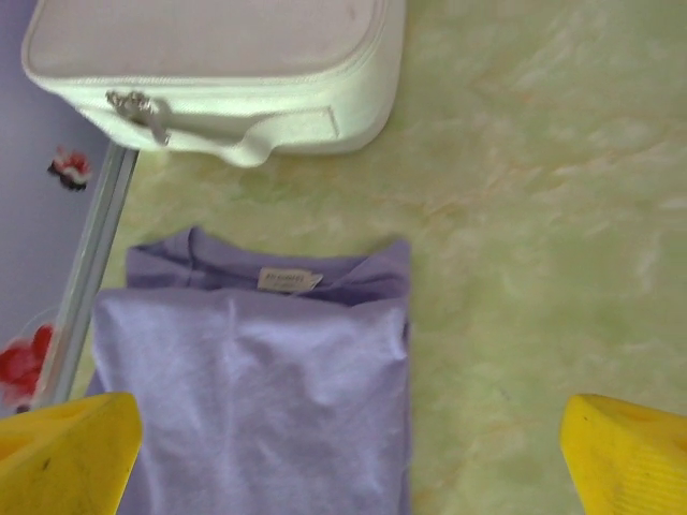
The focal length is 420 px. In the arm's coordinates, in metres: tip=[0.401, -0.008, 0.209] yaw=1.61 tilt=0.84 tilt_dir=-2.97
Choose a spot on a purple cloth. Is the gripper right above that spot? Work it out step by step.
Purple cloth: pixel (271, 394)
Where the gripper would land: (390, 393)
Offset right in the image: about -0.072 m
Offset up in the image: about -0.001 m
Image right, in the arm's axes = (cos(yaw), sin(yaw)) = (cos(1.61), sin(1.61)) = (-0.039, 0.999)
Image up, in the arm's axes = (-sin(yaw), cos(yaw)) = (-0.999, -0.039)
Move = offset right * image right + offset up * image up = -0.072 * (-0.039, 0.999) + (-0.001) * (-0.999, -0.039) = (0.004, -0.072) m
Goal = tip + move = (0.401, -0.008) + (0.004, -0.072) = (0.405, -0.080) m
Distance to move = sqrt(0.004^2 + (-0.072)^2) = 0.072 m
Lined up (within 0.02 m)? 0.072 >= 0.02, so no
